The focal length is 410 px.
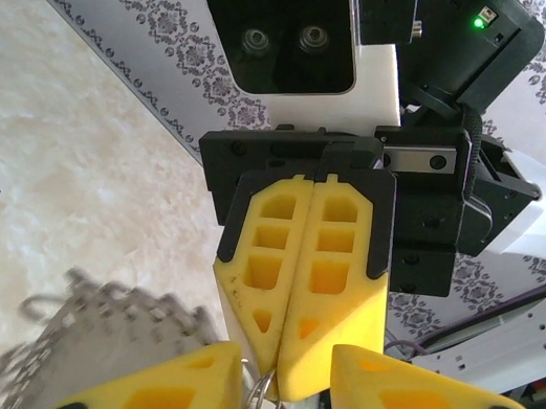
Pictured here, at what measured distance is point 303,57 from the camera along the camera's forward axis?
0.130 metres

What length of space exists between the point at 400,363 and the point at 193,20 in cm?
63.1

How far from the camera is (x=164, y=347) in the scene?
1.337ft

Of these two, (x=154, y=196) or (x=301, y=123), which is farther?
(x=154, y=196)

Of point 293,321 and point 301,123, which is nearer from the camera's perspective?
point 293,321

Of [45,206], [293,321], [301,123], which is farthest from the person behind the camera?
[45,206]

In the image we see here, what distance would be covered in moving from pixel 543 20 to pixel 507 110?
124mm

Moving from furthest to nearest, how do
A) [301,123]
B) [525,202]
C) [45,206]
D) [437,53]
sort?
1. [45,206]
2. [525,202]
3. [437,53]
4. [301,123]

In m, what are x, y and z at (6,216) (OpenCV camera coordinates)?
(-0.225, 0.010, 0.351)

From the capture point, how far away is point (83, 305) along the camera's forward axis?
0.363m

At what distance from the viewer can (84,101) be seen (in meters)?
0.498

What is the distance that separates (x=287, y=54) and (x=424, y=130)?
6.1 centimetres

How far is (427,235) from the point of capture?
0.533 ft

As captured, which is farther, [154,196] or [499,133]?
[499,133]

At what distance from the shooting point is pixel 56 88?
1.551 ft

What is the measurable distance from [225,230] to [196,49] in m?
0.569

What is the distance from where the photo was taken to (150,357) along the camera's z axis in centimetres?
39.0

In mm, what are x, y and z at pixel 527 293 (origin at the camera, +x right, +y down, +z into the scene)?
(489, 171, 768)

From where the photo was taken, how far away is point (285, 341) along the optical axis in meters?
0.103

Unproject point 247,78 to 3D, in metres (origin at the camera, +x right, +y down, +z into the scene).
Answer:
(-0.008, -0.042, 0.139)

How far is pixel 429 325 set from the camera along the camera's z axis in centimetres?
84.9

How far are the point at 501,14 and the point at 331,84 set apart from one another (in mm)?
104

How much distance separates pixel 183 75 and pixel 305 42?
573mm
